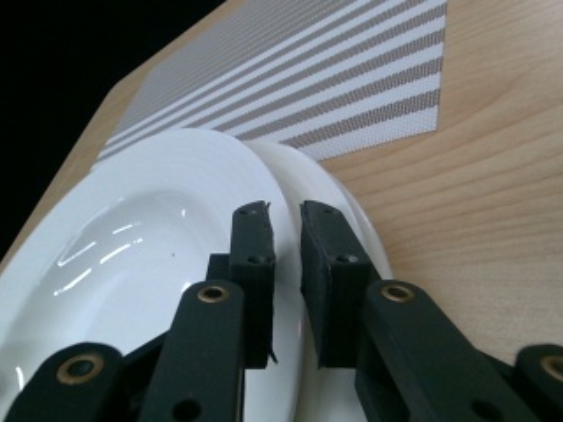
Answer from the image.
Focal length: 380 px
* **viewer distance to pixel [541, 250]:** 12 cm
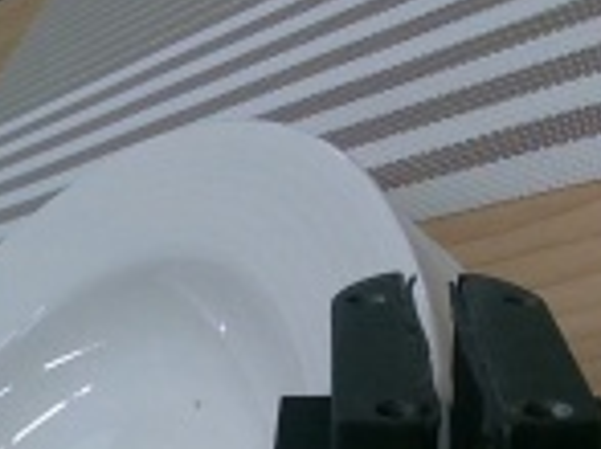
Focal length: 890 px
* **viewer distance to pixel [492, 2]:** 28 cm
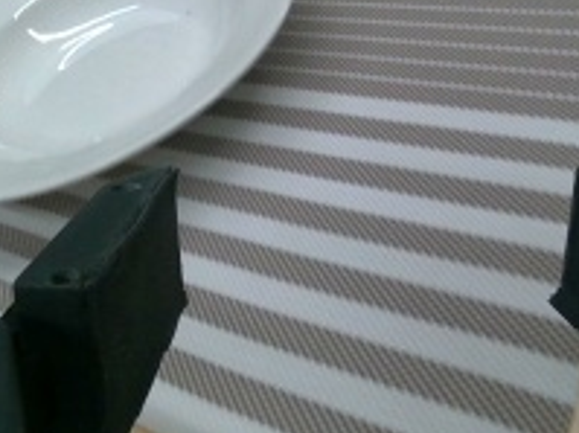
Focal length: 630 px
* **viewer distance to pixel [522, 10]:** 27 cm
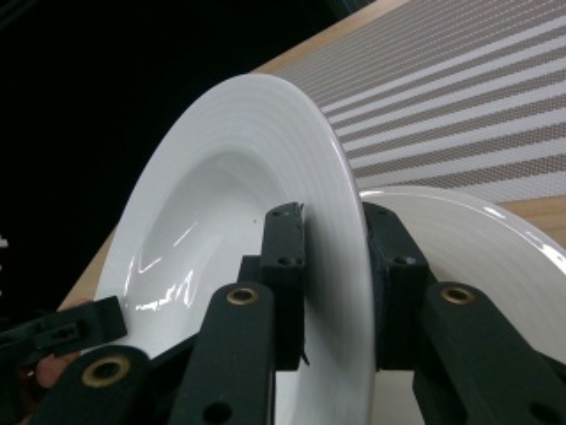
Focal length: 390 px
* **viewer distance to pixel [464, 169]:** 22 cm
